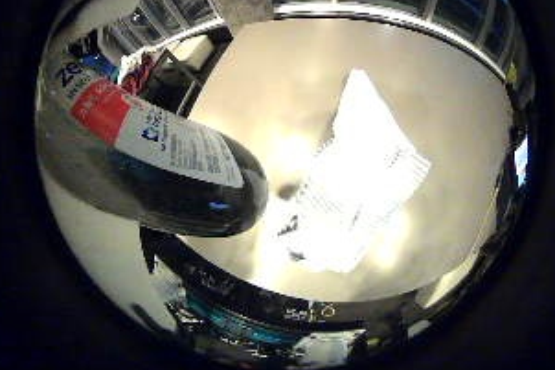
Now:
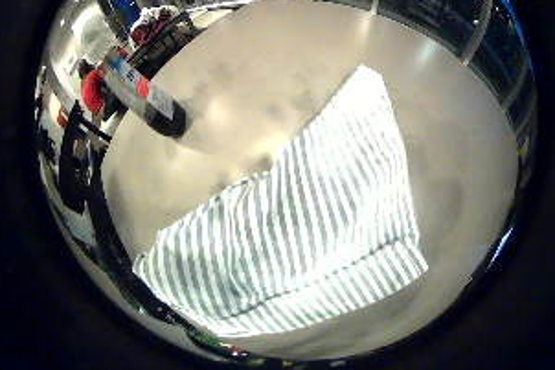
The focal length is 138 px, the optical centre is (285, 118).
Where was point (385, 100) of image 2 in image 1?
[370, 88]
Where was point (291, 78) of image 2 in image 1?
[313, 90]
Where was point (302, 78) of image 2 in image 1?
[319, 88]
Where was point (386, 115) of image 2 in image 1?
[373, 96]
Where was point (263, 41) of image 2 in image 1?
[279, 68]
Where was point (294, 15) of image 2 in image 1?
[288, 38]
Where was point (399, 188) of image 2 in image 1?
[392, 130]
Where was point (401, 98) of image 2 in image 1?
[379, 82]
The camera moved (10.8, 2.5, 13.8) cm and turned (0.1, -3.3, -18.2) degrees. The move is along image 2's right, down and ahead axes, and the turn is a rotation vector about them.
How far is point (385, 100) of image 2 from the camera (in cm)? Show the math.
In image 1: (370, 88)
Lens distortion: too large to triangulate
Estimated depth ≈ 18.3 cm
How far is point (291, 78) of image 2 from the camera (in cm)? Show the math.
In image 1: (313, 90)
Lens distortion: small
Without the rotation = (313, 90) rotated by (-0.1, 3.3, 18.2) degrees = (329, 101)
Shift in x = 329 − 291 = 38 px
Pixels from centre = 329 − 285 = 44 px
Depth = (focal length × move right − pixels from centre × move ahead) / shift = (138 × 10.8 − 44 × 13.8) / 38 = (1490.4 − 607.2) / 38 = 883.2 / 38 = 23.2 cm
